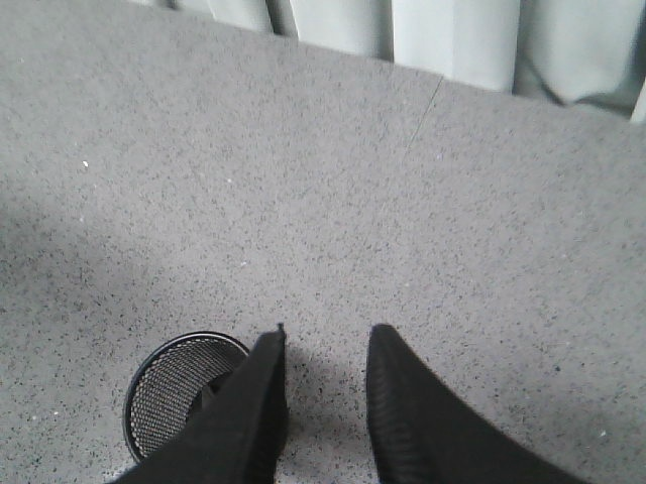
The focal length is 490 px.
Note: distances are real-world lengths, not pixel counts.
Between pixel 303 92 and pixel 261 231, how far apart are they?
17.4cm

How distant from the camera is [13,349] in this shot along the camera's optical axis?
1.440 feet

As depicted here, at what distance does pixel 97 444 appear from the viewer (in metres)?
0.393

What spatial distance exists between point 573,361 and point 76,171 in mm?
503

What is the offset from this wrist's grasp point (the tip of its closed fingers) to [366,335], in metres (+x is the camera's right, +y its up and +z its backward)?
(0.032, -0.054, -0.291)

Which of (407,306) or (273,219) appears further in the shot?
(273,219)

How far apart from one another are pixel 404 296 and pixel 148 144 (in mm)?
318

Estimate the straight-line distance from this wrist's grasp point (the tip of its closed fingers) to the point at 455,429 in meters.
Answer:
0.049

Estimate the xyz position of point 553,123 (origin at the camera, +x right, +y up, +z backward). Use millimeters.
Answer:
(219, 105, -482)

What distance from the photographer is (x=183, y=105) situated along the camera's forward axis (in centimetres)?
55.4

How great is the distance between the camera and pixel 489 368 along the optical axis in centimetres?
38.4

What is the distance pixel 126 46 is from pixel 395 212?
15.84 inches

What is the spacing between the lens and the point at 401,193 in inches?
18.42

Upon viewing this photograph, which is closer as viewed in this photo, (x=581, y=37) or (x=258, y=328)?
(x=258, y=328)

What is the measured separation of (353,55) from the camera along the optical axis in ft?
1.827

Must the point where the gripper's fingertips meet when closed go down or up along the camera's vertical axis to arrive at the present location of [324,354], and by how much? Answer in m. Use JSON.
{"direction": "down", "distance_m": 0.069}

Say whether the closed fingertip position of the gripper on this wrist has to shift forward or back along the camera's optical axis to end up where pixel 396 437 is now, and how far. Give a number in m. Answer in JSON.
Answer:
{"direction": "back", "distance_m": 0.028}

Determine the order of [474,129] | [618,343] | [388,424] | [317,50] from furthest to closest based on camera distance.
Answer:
[317,50]
[474,129]
[618,343]
[388,424]

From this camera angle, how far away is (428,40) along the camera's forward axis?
49.9 cm

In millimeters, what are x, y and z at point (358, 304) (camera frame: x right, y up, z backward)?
(27, -62, -421)

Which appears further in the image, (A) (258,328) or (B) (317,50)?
(B) (317,50)

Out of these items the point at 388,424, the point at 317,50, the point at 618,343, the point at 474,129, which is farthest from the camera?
the point at 317,50

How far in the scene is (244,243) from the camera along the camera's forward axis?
0.462 metres

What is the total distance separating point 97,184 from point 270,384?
48.9 centimetres

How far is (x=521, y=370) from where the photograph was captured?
38.0 cm

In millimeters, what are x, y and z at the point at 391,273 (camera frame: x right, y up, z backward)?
(56, -37, -431)

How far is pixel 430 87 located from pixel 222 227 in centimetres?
26.1
